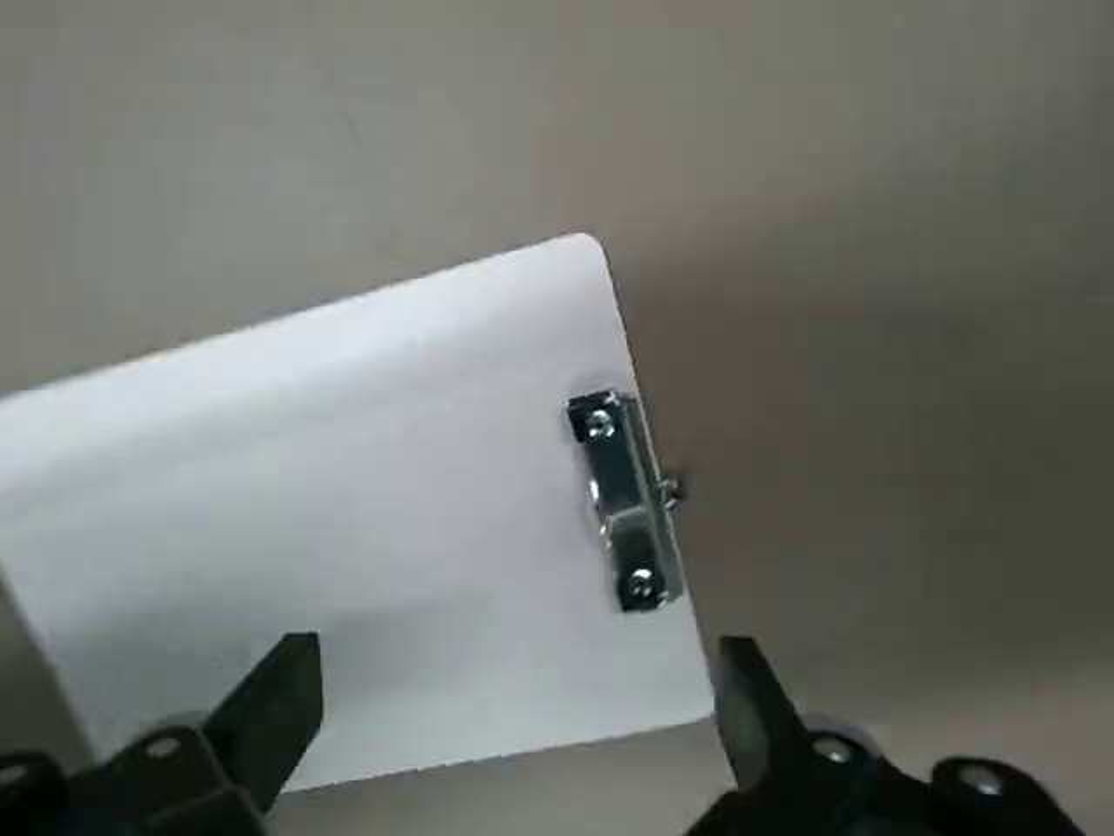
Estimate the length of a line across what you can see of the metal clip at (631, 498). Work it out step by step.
Physical span ≈ 3.6 cm
Opposite edges: (595, 508), (677, 486)
Span in pixels = √((677 - 595)² + (508 - 486)²) = 85 px
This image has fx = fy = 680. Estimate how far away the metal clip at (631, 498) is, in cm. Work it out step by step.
Depth = focal length · physical span / span in pixels = 680 · 3.6 / 85 = 28.8 cm
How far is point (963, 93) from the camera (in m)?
0.240
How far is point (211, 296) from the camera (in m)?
0.276
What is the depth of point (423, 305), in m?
0.271
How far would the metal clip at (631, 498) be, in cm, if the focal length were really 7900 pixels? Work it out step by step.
Depth = focal length · physical span / span in pixels = 7900 · 3.6 / 85 = 334.6 cm
